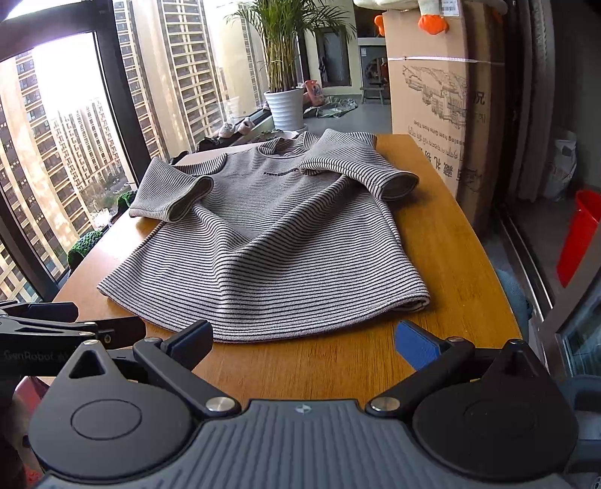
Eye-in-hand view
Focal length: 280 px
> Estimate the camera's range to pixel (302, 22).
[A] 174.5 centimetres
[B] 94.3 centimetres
A
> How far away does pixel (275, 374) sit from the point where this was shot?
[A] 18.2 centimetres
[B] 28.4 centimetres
A
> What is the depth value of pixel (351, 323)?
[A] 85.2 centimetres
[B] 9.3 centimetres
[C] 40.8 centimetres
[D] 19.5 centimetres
D
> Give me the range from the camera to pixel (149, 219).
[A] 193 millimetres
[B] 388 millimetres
B
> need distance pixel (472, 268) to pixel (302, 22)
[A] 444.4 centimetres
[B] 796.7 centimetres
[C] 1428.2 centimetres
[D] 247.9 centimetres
D
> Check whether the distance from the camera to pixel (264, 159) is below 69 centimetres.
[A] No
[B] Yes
B
